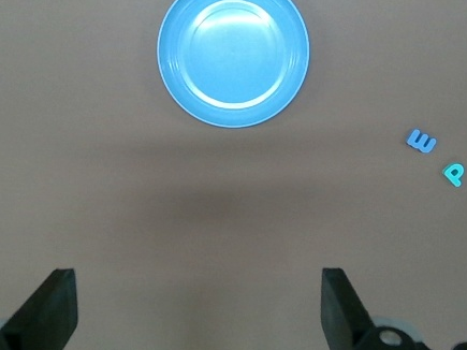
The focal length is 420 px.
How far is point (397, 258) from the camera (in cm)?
60.4
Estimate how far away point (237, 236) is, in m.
0.603
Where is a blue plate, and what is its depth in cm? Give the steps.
Pixel: (234, 40)
Endpoints: (158, 50), (308, 50)
Span in pixels = 308 − 158 = 150 px
Real span ≈ 19.5 cm
Distance = focal length × real span ÷ span in pixels = 420 × 19.5 ÷ 150 = 54.6 cm
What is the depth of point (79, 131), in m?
0.583
